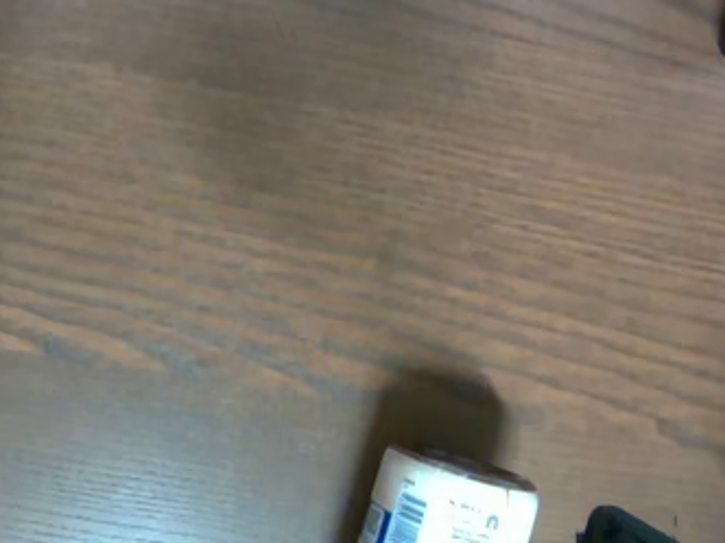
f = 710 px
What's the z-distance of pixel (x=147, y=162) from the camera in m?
0.335 m
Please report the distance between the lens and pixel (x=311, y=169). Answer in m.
0.349 m
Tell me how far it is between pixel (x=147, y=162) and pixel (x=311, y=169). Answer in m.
0.080 m
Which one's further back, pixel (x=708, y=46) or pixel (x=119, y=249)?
pixel (x=708, y=46)
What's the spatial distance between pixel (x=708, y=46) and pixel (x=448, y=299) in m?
0.191 m
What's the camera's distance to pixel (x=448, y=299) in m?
0.355 m
